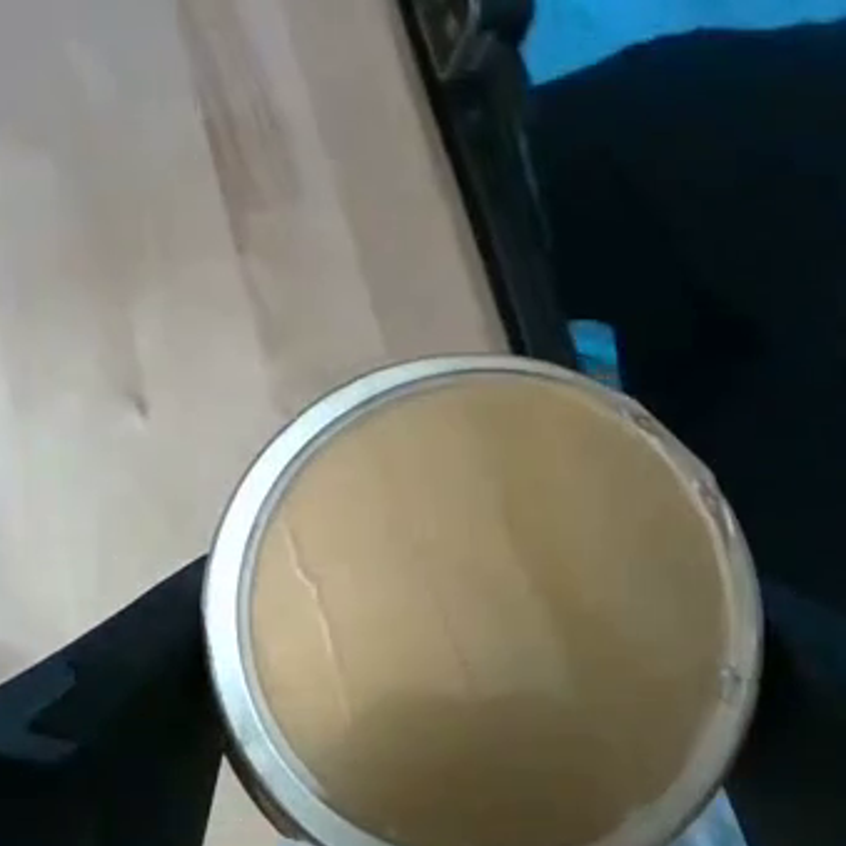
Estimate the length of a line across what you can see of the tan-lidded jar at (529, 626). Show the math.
True size ≈ 5.7 cm
Endpoints: (205, 626), (762, 626)
Apparent size = 762 - 205 = 557 px
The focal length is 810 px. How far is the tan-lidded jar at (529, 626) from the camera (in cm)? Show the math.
Depth = focal length · true size / apparent size = 810 · 5.7 / 557 = 8.3 cm
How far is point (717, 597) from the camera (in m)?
0.08
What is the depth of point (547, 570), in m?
0.09
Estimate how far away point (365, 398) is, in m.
0.09
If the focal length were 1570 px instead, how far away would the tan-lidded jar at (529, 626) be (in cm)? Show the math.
Depth = focal length · true size / apparent size = 1570 · 5.7 / 557 = 16.1 cm
